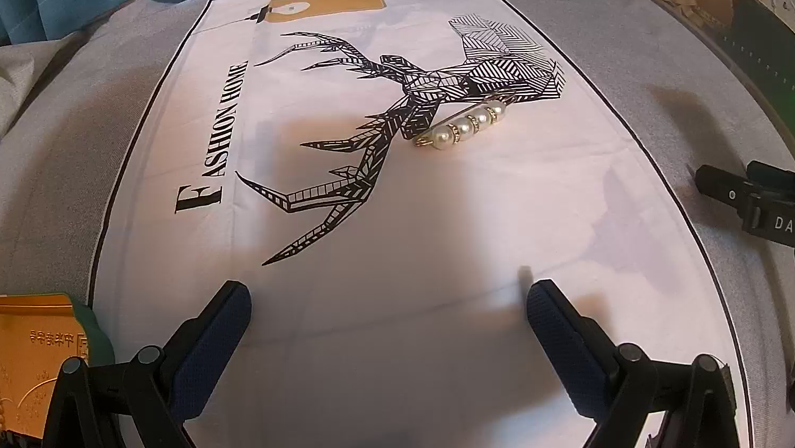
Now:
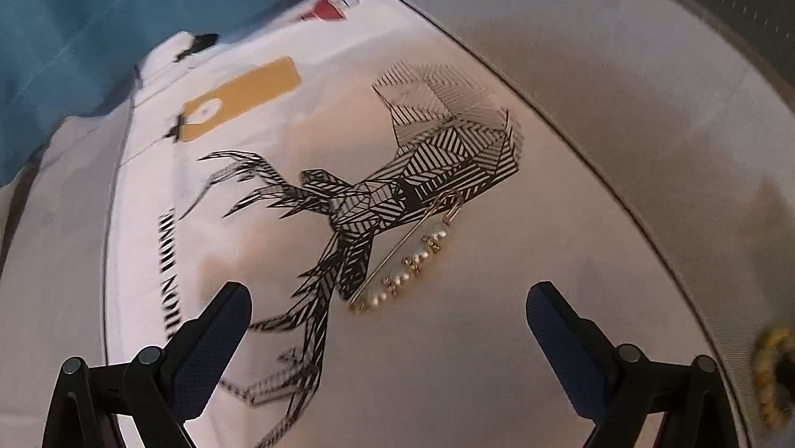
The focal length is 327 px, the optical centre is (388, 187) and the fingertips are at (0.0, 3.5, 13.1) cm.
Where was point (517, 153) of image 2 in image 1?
[560, 88]
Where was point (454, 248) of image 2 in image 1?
[506, 126]
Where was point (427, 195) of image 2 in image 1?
[486, 90]
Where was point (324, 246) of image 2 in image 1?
[394, 101]
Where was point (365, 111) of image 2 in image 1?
[440, 34]
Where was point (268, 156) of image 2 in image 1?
[351, 42]
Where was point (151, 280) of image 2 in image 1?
[206, 109]
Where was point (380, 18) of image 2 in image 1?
out of view
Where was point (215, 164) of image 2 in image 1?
[299, 39]
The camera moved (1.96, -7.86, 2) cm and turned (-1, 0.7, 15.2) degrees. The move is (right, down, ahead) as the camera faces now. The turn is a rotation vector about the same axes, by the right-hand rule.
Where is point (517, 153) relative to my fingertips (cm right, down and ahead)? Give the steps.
In image 1: (560, 88)
Lens distortion: too large to triangulate
Depth by eye ≈ 16.9 cm
Right of the camera ≈ 7.1 cm
Down from the camera ≈ -1.9 cm
From the fingertips = (right, down, depth) - fingertips = (7.1, -1.9, 16.9) - (0.0, 3.5, 13.1) = (7.1, -5.4, 3.8) cm
Between the fingers? no
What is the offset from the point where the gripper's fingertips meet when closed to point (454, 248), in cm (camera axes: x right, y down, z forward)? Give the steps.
In image 1: (506, 126)
Lens distortion: small
With the camera's turn undone = (506, 126) rotated by (1, -0.7, -15.2) degrees = (481, 92)
Shift in y = 92 - 248 = -156 px
Pixels from centre = 92 - 187 = -95 px
Depth = (focal length × move down - pixels from centre × move ahead) / shift = (327 × (-7.86) - (-95) × 2) / (-156) = (-2570.22 - (-190)) / (-156) = -2380.22 / (-156) = 15.3 cm
Right of the camera = (x - centre x) × depth / focal length = (454 - 388) × 15.3 / 327 = 3.1 cm
Down from the camera = (y - centre y) × depth / focal length = (248 - 187) × 15.3 / 327 = 2.9 cm
From the fingertips = (right, down, depth) - fingertips = (3.1, 2.9, 15.3) - (0.0, 3.5, 13.1) = (3.1, -0.6, 2.2) cm
Between the fingers? no
